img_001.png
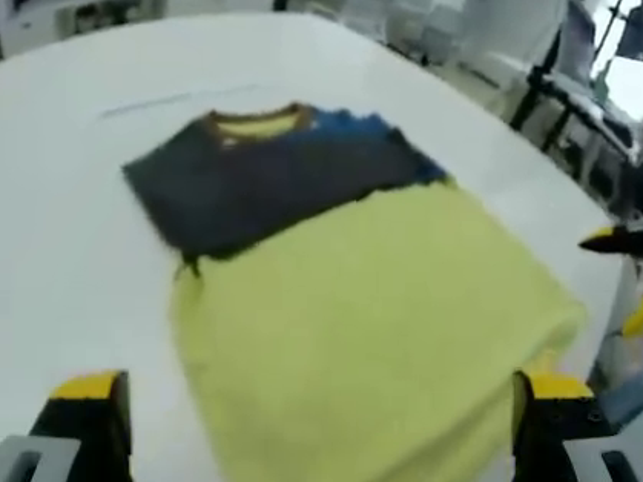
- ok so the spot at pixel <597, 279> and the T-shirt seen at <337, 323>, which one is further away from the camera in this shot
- the spot at pixel <597, 279>
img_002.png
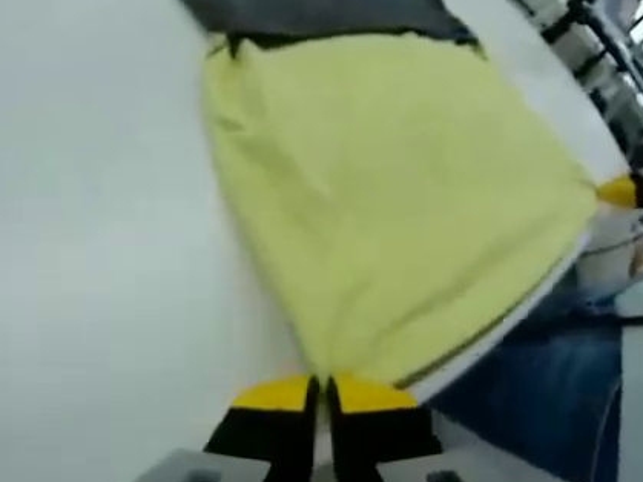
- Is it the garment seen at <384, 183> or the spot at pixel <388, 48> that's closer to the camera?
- the garment seen at <384, 183>
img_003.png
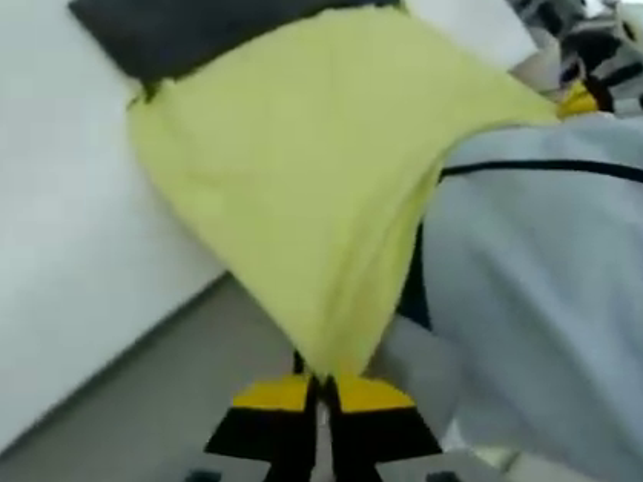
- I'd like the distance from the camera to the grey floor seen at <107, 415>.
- ~17.8 cm
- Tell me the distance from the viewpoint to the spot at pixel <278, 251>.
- ~17.3 cm
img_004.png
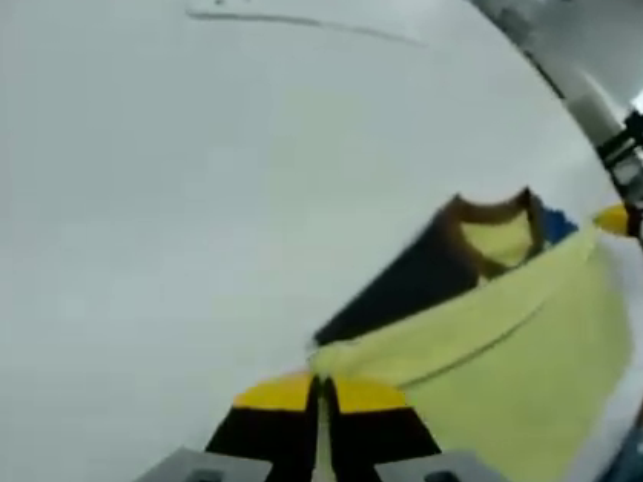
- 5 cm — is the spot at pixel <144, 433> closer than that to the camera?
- no
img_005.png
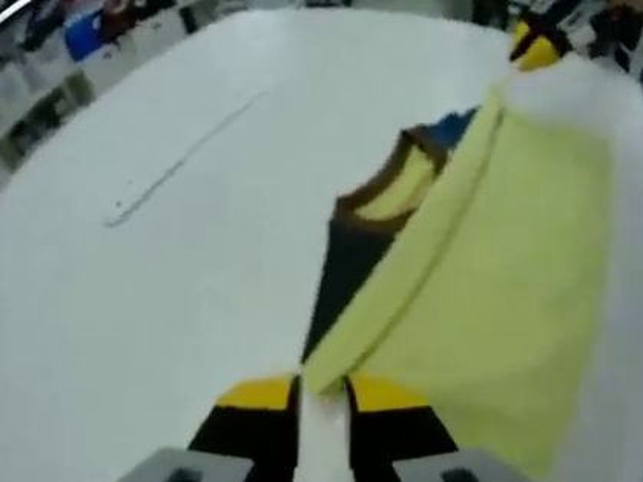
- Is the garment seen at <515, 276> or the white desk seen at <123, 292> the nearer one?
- the garment
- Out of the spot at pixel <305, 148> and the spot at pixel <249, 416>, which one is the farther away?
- the spot at pixel <305, 148>
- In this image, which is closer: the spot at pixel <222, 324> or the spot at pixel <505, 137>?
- the spot at pixel <222, 324>
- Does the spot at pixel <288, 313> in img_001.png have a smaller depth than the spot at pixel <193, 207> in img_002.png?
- no
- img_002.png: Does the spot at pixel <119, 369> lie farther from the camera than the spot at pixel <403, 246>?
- no
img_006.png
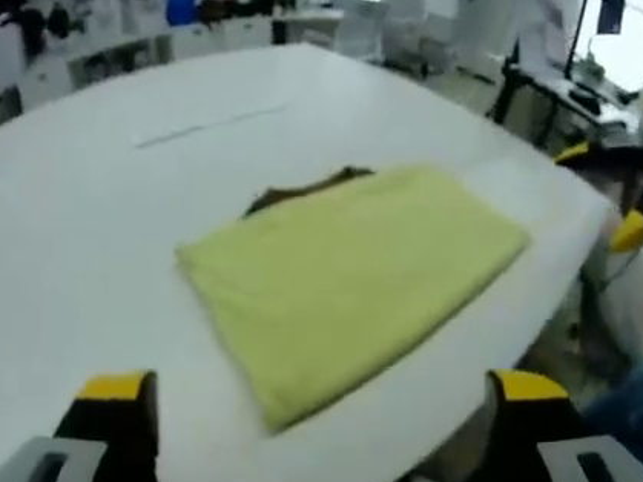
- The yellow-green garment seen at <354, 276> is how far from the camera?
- ~31.1 cm
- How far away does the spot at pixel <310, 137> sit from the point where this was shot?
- ~52.0 cm
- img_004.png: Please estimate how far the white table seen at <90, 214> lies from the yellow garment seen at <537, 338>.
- ~28.5 cm
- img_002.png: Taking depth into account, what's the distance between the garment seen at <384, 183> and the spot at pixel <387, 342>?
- ~9.5 cm
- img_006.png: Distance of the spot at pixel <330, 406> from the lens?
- ~22.1 cm
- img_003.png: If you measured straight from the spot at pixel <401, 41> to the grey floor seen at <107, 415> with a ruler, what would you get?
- ~42.7 cm
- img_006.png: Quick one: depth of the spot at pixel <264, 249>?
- ~32.7 cm
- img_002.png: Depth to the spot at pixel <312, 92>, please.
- ~20.5 cm
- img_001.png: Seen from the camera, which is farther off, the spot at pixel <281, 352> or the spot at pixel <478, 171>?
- the spot at pixel <478, 171>
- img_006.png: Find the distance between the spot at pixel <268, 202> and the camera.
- ~37.6 cm
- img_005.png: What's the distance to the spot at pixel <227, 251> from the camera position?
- ~27.7 cm
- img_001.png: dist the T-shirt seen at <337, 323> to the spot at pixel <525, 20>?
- ~485.9 cm
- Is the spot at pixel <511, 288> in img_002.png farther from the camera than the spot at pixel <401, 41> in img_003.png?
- no
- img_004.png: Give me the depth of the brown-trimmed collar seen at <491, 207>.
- ~23.0 cm
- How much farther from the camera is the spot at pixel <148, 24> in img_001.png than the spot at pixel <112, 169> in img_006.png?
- 23.5 cm
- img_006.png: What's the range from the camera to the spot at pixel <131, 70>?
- ~329.1 cm
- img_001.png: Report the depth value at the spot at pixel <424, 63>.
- ~302.8 cm
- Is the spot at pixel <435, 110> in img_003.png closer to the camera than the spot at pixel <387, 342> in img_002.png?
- no
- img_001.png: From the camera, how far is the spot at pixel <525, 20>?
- ~294.6 cm
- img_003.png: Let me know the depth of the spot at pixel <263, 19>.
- ~24.1 cm
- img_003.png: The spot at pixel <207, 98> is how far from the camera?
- ~20.6 cm
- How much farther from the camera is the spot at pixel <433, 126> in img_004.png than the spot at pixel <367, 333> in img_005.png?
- 5.7 cm
